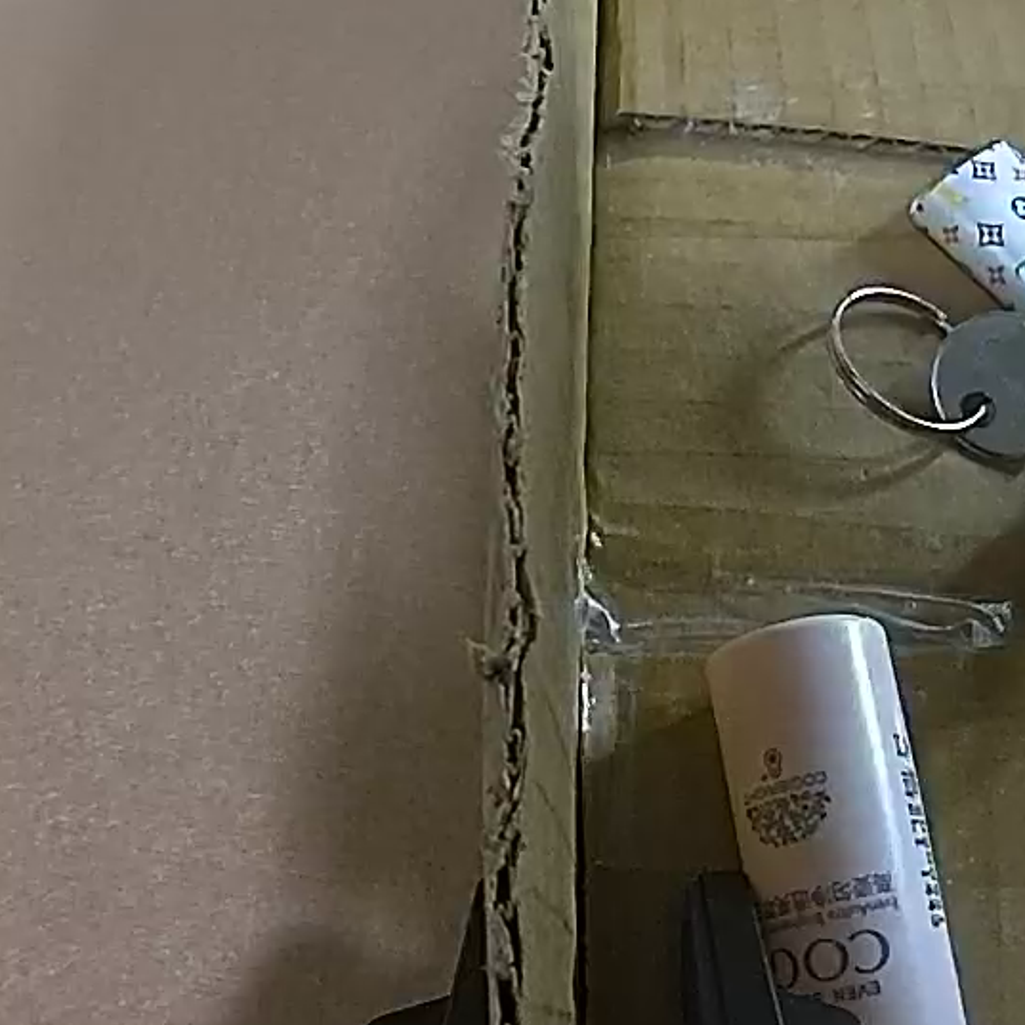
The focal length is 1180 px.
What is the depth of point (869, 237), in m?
0.168
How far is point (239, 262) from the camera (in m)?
0.166
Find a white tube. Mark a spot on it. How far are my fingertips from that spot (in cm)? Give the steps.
Where the fingertips would meet: pixel (615, 922), depth ≈ 13.1 cm
White tube: pixel (823, 777), depth ≈ 11.5 cm
Forward = object depth − fingertip depth = 11.5 − 13.1 = -1.6 cm
Right of the fingertips ≈ 2.1 cm
Down from the fingertips ≈ -1.9 cm
Straight-line distance = √(forward² + right² + down²) = √((-1.6)² + 2.1² + (-1.9)²) = 3.3 cm
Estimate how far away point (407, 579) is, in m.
0.150
